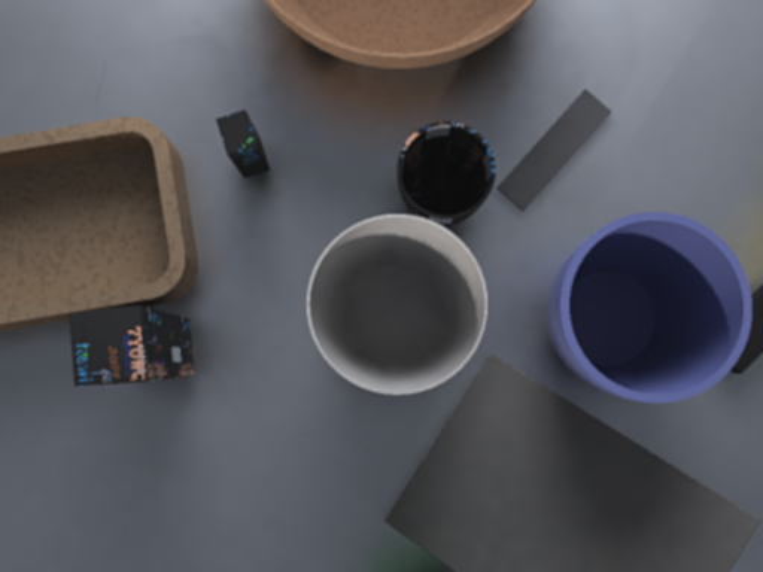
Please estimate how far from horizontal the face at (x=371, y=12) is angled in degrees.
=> 0°
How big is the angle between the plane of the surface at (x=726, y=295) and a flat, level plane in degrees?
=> 89°
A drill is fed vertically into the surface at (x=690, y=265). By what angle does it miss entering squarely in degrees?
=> 85°
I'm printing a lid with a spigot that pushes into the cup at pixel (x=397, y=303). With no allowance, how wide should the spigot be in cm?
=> 8 centimetres
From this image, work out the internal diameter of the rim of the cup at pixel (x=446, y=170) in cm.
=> 5 centimetres
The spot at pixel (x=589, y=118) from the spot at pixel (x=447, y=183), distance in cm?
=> 9 centimetres
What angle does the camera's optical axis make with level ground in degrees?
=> 85°
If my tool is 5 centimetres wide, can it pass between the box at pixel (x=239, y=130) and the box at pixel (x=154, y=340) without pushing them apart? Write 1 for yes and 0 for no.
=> 1
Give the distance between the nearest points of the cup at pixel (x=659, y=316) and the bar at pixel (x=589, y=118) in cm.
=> 5 centimetres
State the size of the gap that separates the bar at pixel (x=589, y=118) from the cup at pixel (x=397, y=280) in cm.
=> 6 centimetres
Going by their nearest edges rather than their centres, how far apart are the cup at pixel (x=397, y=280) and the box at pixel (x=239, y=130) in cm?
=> 7 centimetres
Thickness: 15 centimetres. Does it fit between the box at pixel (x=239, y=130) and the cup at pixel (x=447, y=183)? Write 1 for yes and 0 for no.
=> 0
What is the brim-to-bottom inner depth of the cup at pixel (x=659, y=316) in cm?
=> 11 centimetres
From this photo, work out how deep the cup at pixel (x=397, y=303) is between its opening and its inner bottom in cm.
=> 10 centimetres
